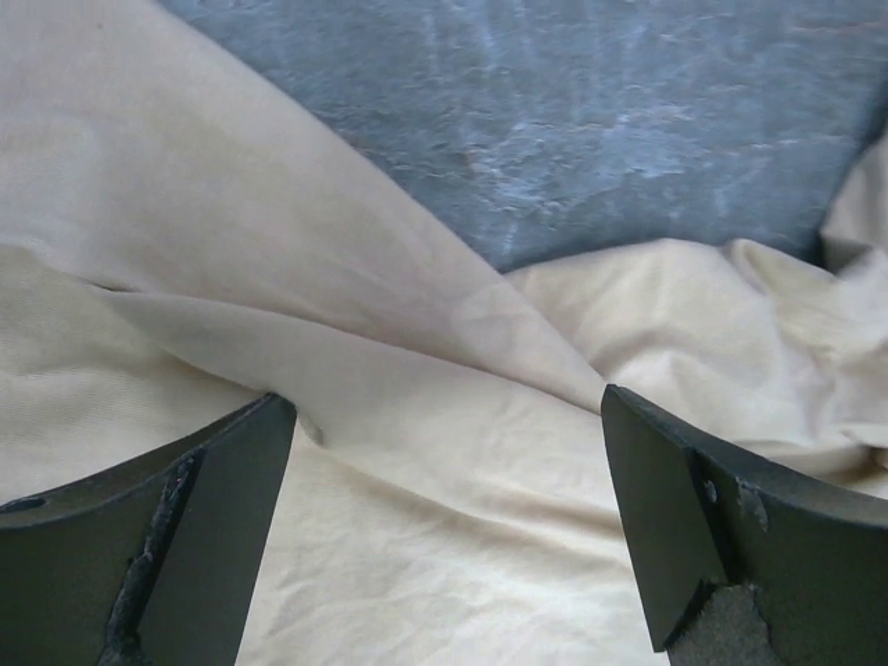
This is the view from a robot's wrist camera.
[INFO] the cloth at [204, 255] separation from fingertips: 0.087m
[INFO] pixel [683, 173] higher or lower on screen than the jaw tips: higher
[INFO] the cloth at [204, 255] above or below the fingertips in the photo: above
